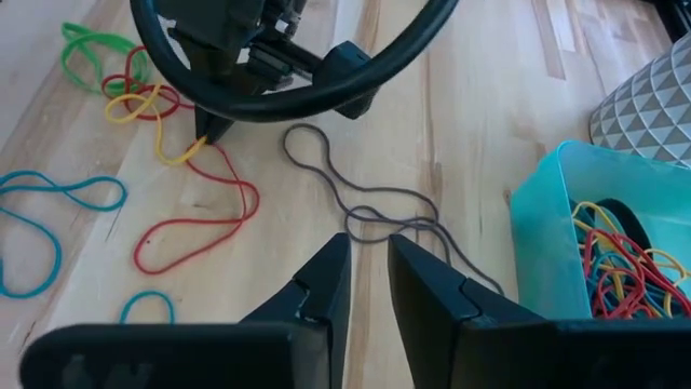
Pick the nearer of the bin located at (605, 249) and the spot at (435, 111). The bin located at (605, 249).
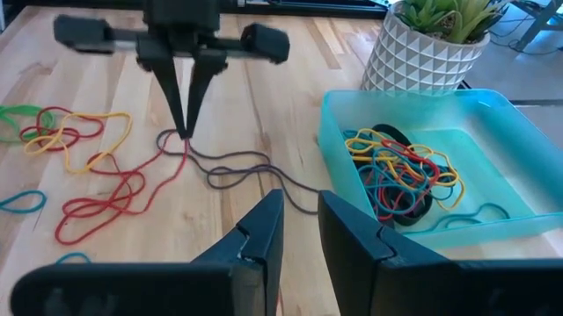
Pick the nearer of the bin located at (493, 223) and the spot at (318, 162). The bin located at (493, 223).
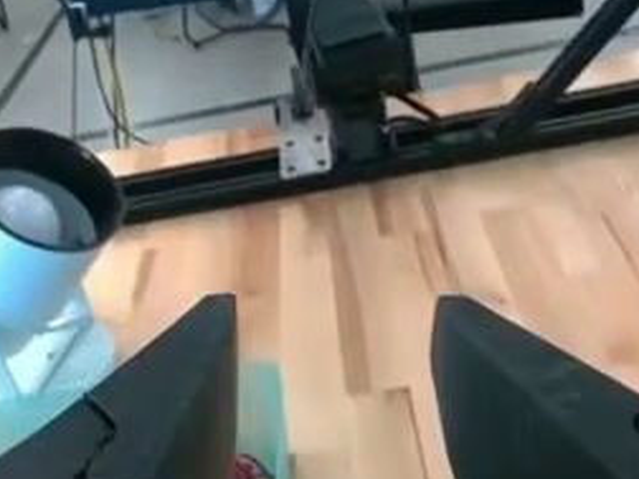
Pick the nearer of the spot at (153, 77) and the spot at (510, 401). The spot at (510, 401).
